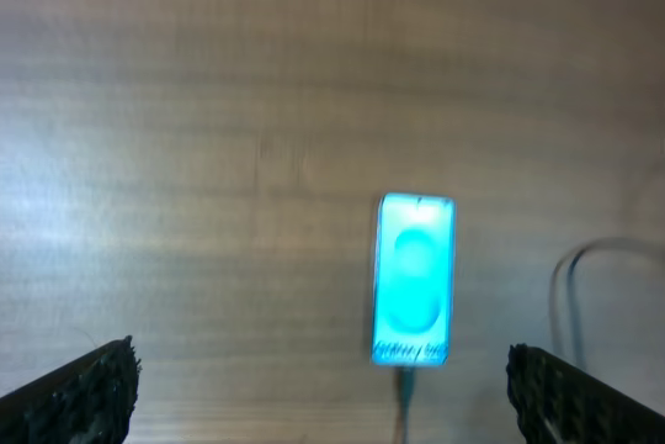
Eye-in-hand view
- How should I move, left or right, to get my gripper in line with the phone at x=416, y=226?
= right
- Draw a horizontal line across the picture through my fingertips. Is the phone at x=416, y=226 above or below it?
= above
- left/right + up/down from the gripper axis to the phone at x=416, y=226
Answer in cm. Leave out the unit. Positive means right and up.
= [7.7, -8.8]
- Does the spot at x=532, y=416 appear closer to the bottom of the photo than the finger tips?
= yes
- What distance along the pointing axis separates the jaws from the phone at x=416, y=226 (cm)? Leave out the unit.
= 24.9
